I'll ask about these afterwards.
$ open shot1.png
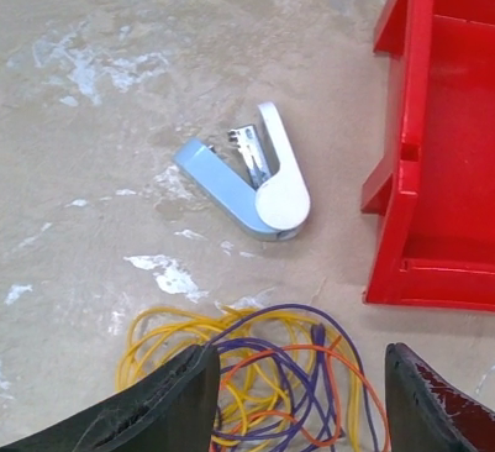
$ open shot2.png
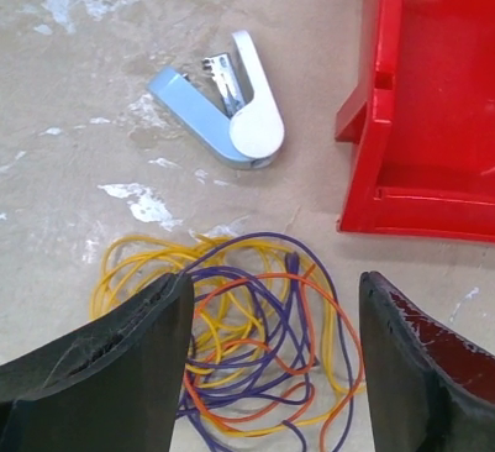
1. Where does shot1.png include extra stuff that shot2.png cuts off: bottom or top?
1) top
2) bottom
1
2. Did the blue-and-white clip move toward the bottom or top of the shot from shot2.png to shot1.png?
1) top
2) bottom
2
